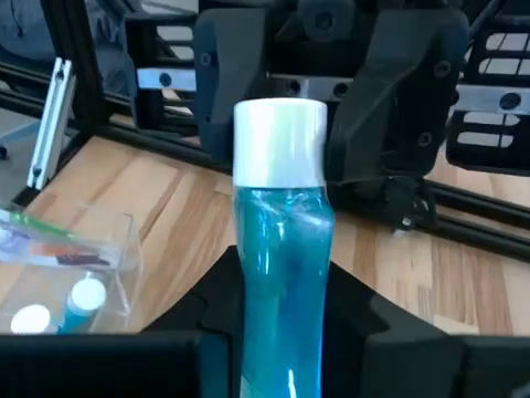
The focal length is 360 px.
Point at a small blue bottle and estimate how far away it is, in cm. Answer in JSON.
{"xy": [282, 254], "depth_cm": 8.0}
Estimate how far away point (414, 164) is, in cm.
13.7
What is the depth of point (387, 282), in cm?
38.2
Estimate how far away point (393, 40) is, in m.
0.116
